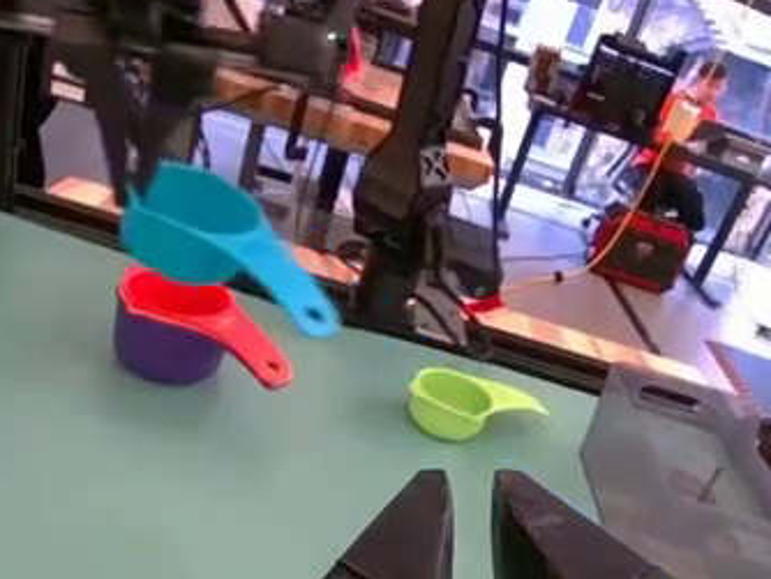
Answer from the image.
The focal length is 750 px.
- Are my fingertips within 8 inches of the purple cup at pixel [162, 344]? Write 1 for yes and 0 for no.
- 0
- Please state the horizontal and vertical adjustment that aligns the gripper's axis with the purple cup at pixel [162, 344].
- 7.1 inches left, 3.9 inches down
